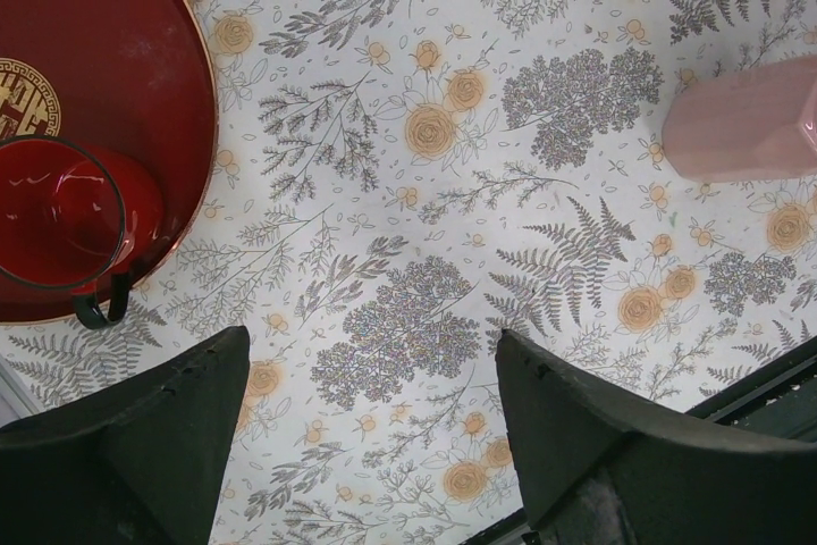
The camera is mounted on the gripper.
[request] From the wrist camera view, how far is the red mug from the fingertips?
[reply] 12.0in
[request] How far back from the lens is the red plate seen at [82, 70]?
[reply] 13.5in
[request] how far r the fingers from the handle
[reply] 8.9in
[request] In which direction and by how much should the end effector translate sideways to align with the red plate?
[reply] left 8.2in
